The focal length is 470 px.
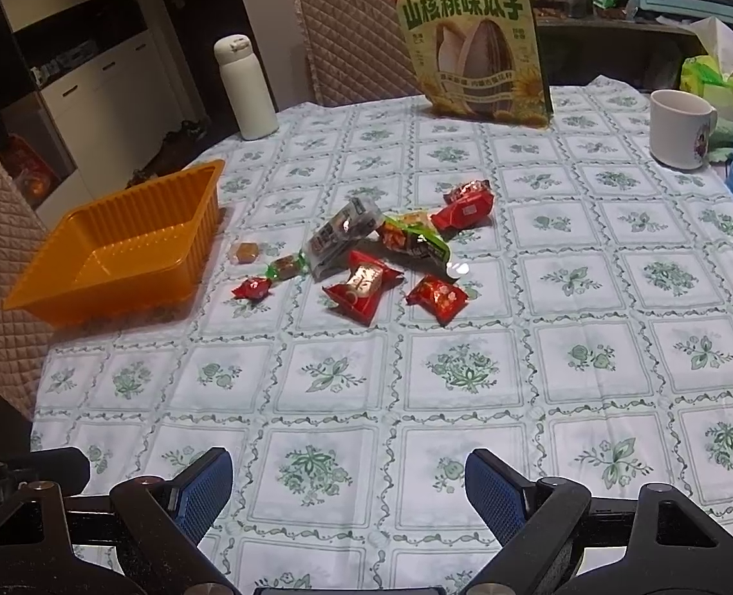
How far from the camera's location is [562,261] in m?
0.417

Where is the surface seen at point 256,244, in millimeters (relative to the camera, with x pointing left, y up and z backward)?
(119, 59, -516)

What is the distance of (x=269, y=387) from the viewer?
375 millimetres

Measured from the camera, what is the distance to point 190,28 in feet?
9.261

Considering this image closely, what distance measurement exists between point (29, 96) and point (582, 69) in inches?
94.34

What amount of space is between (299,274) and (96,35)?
2.867m

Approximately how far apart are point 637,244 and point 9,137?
8.381ft

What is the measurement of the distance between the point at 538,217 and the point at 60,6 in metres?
2.766

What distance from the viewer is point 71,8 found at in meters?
1.986

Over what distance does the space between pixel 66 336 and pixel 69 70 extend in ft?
8.089

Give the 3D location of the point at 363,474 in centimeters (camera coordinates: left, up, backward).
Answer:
(0.1, -11.6, -30.3)

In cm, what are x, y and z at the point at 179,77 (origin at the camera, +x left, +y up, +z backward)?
(129.1, 158.4, -297.4)

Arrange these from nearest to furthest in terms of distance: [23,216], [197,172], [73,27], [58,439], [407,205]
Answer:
[58,439]
[407,205]
[197,172]
[23,216]
[73,27]

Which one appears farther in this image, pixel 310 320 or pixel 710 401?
pixel 310 320

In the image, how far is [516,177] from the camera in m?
0.535

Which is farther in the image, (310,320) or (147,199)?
(147,199)

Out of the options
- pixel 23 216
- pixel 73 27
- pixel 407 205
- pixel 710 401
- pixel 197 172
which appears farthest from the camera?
pixel 73 27

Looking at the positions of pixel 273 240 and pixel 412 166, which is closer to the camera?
pixel 273 240

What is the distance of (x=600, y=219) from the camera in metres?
0.452

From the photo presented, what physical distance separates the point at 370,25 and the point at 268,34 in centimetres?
43.8

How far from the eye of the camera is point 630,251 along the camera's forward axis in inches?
16.15

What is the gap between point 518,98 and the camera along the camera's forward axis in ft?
2.013

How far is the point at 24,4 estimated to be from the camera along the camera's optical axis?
5.304 ft
